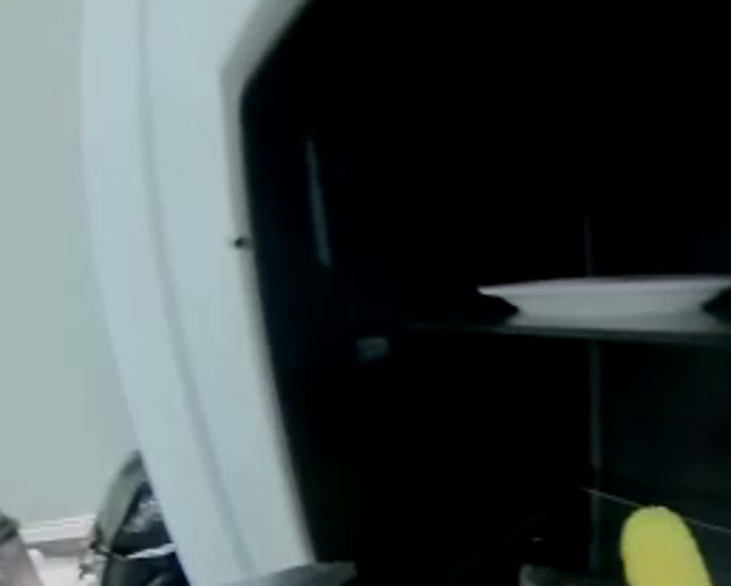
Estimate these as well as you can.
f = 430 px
Out of the point at x=103, y=375 and the point at x=310, y=479, which one is the farther away?
the point at x=103, y=375
Please compare the point at x=641, y=505 and the white plate at x=616, y=301 and say which is nearer to the camera.
the white plate at x=616, y=301
How far does the camera sit from the point at x=358, y=343, in m?
roughly 0.264 m
